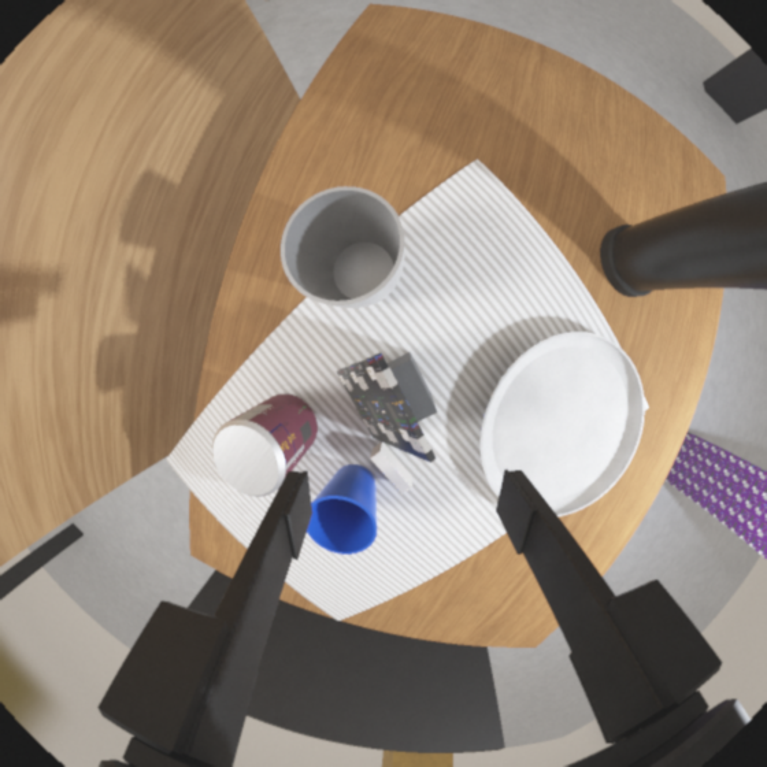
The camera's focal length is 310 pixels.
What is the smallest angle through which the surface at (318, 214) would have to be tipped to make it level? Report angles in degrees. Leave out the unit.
89

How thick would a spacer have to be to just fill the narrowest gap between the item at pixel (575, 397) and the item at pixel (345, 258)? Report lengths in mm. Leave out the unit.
140

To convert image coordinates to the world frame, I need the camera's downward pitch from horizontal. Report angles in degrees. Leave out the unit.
79

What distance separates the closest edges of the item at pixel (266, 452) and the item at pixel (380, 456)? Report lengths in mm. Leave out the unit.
65

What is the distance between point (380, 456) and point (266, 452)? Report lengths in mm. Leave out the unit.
124

